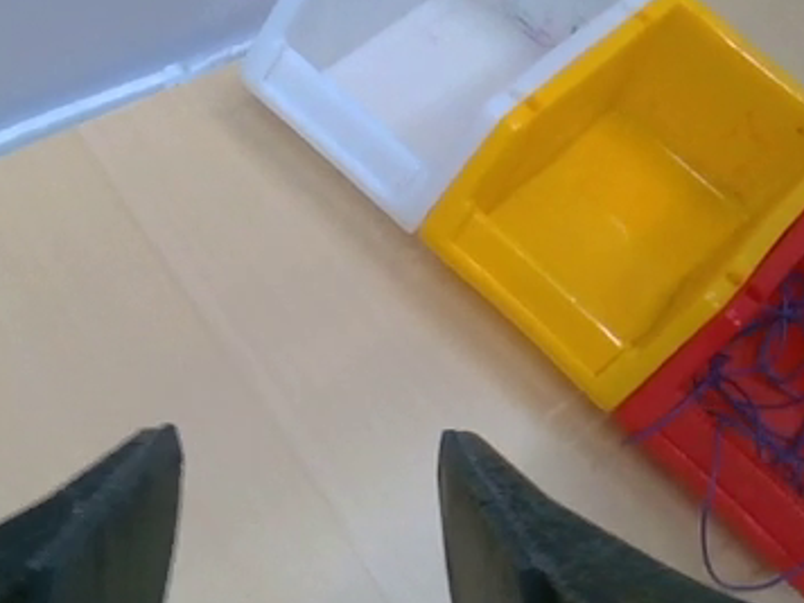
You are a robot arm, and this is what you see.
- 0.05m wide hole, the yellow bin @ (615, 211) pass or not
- no
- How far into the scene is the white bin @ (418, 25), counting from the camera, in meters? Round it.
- Close to 0.49m.
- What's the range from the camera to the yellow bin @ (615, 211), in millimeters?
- I'd estimate 456mm.
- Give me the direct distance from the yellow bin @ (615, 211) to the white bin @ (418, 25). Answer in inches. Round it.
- Somewhere around 6in.
